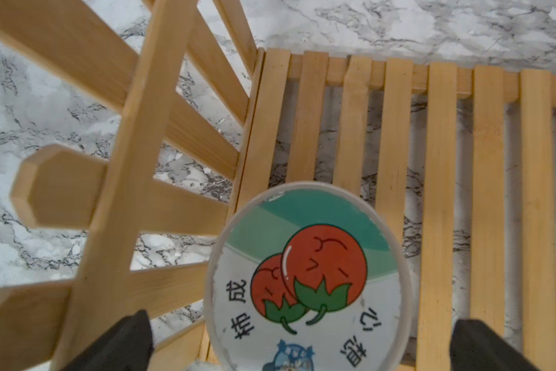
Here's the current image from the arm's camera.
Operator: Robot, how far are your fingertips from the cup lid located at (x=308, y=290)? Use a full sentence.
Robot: From the end effector fingertips to the cup lid located at (x=308, y=290) it is 3.5 centimeters.
